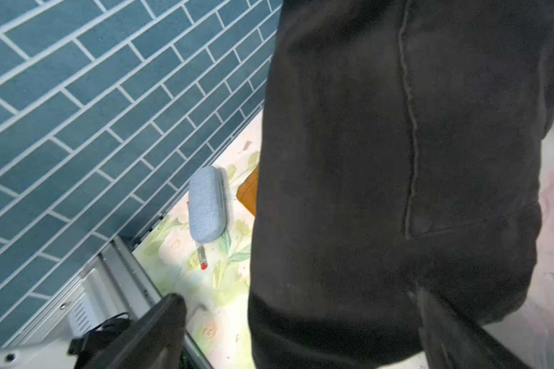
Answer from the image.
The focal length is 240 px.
length (the grey-blue oval case at pixel (x=206, y=207)) - 6 inches
the grey-blue oval case at pixel (x=206, y=207) grasp width - 3 inches
straight-line distance the red-tipped pen at pixel (x=200, y=256) to the grey-blue oval case at pixel (x=206, y=207) - 3 inches
